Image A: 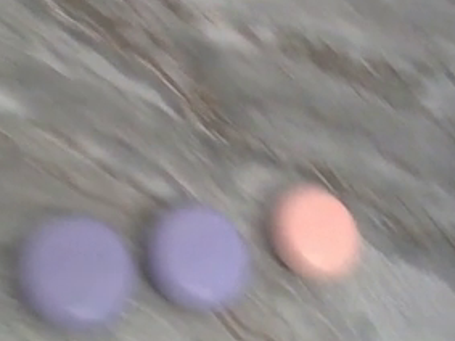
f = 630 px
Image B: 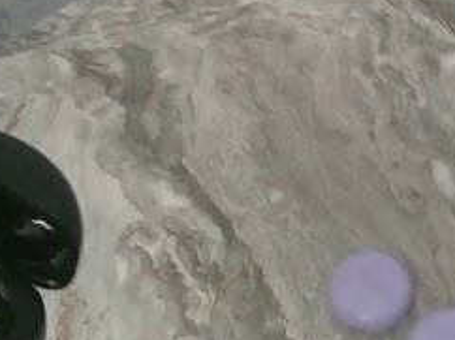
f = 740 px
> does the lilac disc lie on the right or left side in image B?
right
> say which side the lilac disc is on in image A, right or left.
left
